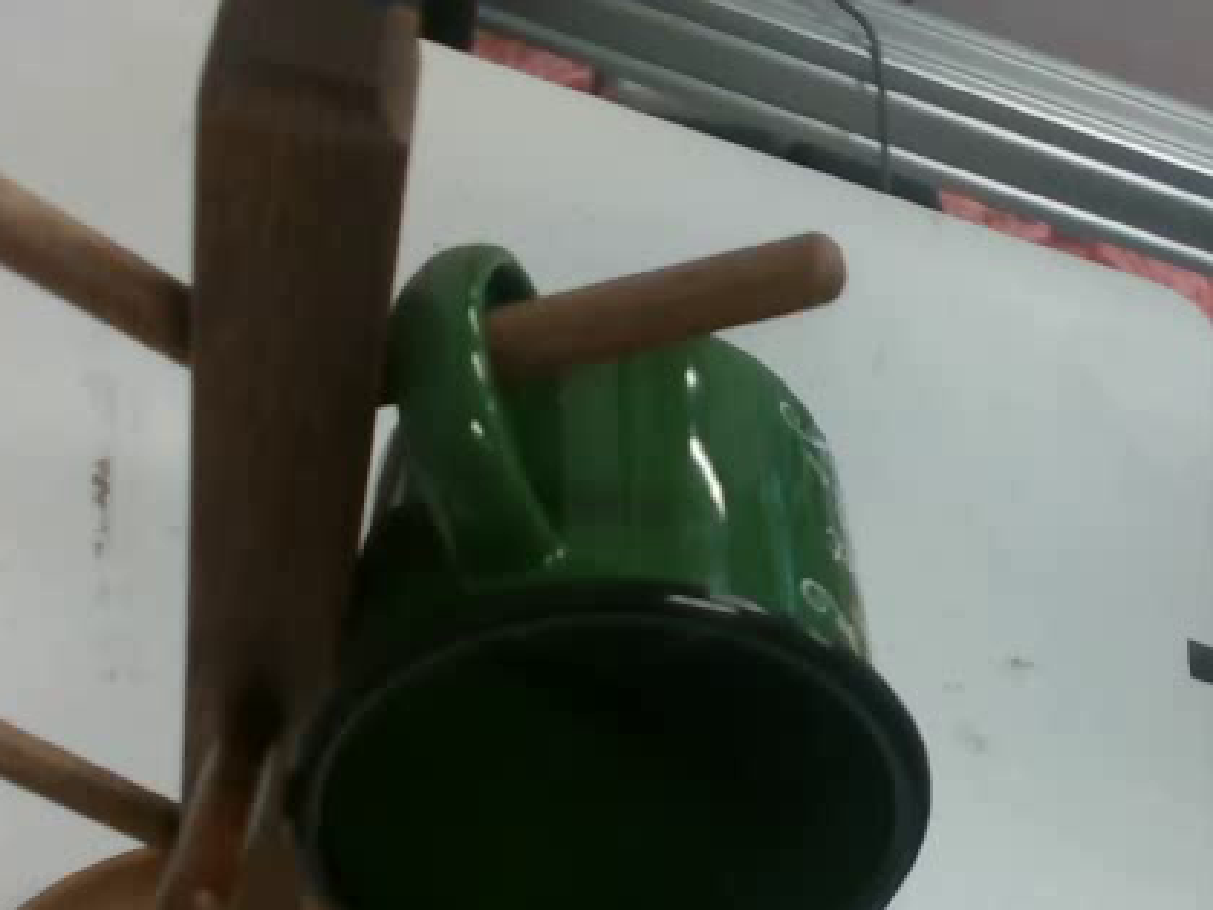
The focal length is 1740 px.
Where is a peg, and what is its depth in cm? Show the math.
Position in the image: (674, 301)
Endpoints: (496, 348), (843, 261)
Size in pixels = √((843 - 496)² + (348 - 261)²) = 358 px
Real size ≈ 4.5 cm
Depth = focal length · real size / size in pixels = 1740 · 4.5 / 358 = 21.9 cm
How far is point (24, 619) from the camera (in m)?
0.514
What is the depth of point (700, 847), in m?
0.293
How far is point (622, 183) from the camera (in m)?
0.703
